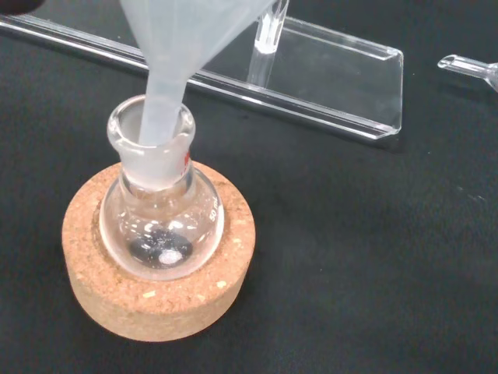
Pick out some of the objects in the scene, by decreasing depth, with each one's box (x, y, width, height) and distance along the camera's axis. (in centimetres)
- clear glass tube: [438, 55, 60, 37]; 35.5 cm
- clear acrylic stand: [0, 0, 403, 139]; 32.0 cm
- clear glass tube: [100, 96, 124, 184]; 17.5 cm

